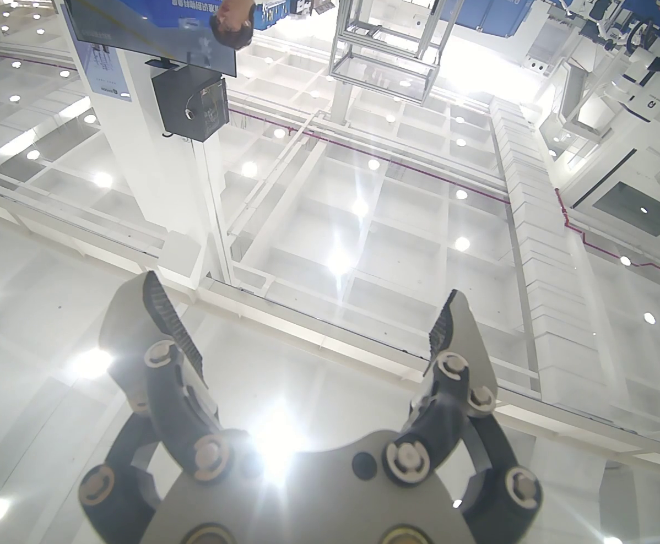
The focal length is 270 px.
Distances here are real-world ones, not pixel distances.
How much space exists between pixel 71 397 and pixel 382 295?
3641mm

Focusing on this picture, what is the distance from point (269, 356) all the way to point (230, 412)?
73.0cm

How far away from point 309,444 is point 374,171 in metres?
4.158

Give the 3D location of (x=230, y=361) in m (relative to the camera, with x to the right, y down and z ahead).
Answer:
(-1.184, 1.061, 3.021)

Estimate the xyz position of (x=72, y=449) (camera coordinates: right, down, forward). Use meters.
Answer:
(-2.465, 1.704, 2.157)

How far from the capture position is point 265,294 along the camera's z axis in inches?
112.41

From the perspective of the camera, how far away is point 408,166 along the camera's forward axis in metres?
4.723

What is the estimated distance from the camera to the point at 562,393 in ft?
8.104

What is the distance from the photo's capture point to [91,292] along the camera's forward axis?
2.996 metres

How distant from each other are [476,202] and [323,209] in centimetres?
280.2

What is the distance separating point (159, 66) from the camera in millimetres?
1480

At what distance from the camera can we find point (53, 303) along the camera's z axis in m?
2.857

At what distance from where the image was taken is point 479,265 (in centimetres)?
395.4

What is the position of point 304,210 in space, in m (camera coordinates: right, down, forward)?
(-0.397, -0.948, 4.076)

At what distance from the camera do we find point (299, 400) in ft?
9.432

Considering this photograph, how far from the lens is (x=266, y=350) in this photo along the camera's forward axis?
3.153 meters
